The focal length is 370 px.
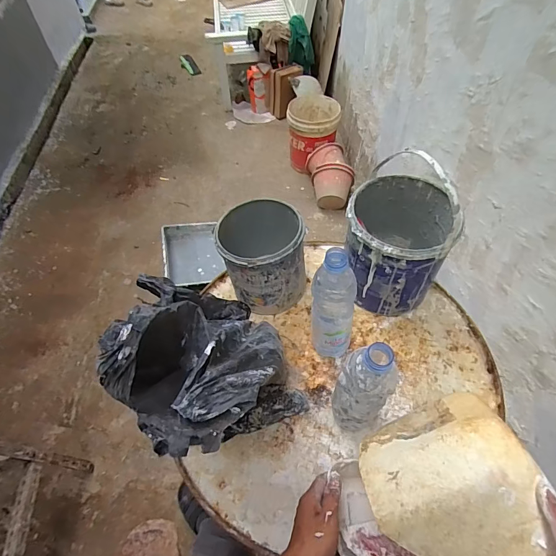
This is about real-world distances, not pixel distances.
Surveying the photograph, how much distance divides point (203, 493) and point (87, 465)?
3.632 ft

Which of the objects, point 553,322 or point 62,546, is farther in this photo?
point 62,546

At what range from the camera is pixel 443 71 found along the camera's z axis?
1.272 metres

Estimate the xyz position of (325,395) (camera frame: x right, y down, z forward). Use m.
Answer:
(0.080, 0.198, 0.618)

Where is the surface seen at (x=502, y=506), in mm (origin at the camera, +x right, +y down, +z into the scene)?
(176, 179, 288)

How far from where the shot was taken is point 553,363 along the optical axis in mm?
874

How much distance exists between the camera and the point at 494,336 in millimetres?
1086

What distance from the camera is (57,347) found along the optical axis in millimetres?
1779

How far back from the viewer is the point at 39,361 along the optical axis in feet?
5.619

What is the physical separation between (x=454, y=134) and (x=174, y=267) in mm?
1100

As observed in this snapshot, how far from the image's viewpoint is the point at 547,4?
80.9 centimetres

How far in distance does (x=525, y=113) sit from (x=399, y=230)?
48.7 cm

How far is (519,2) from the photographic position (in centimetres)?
89.7

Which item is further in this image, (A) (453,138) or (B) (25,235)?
(B) (25,235)

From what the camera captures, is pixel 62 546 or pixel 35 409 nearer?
pixel 62 546

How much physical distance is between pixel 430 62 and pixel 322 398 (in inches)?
52.21

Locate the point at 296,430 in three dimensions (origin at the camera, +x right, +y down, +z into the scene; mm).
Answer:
(30, 243, 585)

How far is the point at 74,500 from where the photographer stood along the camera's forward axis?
4.420 feet

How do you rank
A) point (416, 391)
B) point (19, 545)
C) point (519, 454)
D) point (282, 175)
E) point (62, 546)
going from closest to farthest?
point (519, 454) < point (416, 391) < point (19, 545) < point (62, 546) < point (282, 175)

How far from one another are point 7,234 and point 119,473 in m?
1.709

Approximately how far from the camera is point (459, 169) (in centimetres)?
120.9

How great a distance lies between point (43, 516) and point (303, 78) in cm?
274.5

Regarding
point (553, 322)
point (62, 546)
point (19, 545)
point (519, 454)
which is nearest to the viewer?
point (519, 454)
